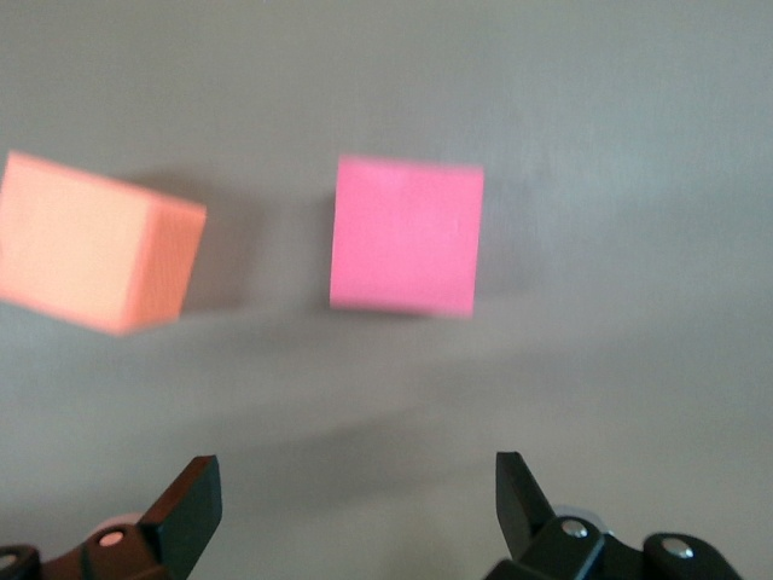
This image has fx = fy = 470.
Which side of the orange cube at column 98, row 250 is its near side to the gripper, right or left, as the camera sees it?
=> right
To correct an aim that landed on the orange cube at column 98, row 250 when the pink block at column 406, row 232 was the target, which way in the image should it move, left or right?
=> right
